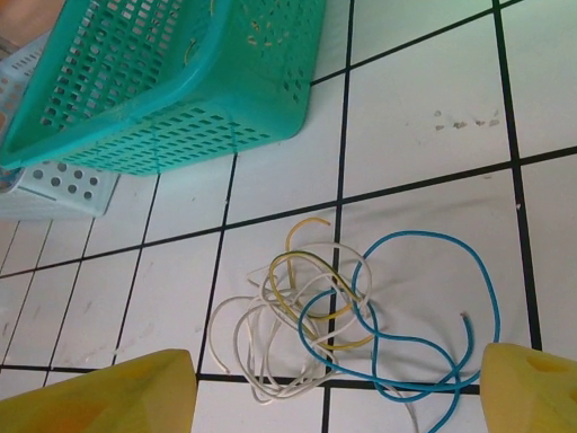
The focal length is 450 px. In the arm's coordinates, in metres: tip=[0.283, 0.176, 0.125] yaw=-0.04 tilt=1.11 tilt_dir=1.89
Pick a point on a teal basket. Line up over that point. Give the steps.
Teal basket: at (216, 21)
Spot straight below the gripper: (503, 412)
Gap right in the image ≈ -0.064 m
Gap up in the image ≈ 0.162 m
Image right, in the arm's axes = (cos(yaw), sin(yaw)) = (cos(-0.04), sin(-0.04)) = (0.999, -0.040)
Image up, in the arm's axes = (-sin(yaw), cos(yaw)) = (0.040, 0.999)
Move = gap right × image right + gap up × image up = -0.064 × (0.999, -0.040) + 0.162 × (0.040, 0.999) = (-0.057, 0.164) m
New position = tip + move = (0.283, 0.176) + (-0.057, 0.164) = (0.226, 0.340) m
Distance to move = √((-0.057)² + 0.164²) = 0.174 m
Lined up already (within 0.02 m)? 0.174 ≥ 0.02, so no
